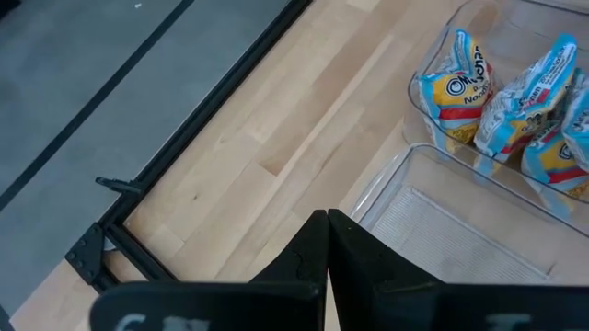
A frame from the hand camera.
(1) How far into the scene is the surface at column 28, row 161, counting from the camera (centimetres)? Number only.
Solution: 147
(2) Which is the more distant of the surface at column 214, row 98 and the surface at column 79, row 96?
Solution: surface at column 79, row 96
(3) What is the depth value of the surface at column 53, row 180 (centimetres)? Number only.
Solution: 141
